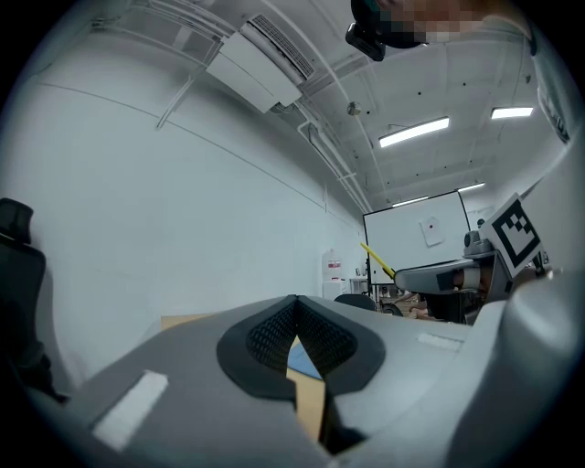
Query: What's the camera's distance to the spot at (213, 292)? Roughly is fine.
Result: 0.8 m
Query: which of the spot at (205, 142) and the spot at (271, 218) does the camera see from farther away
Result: the spot at (271, 218)
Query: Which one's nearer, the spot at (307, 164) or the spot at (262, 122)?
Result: the spot at (262, 122)
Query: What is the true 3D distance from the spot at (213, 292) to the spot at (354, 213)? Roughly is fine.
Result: 4.1 m
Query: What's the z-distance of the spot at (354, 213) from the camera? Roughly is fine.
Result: 4.0 m
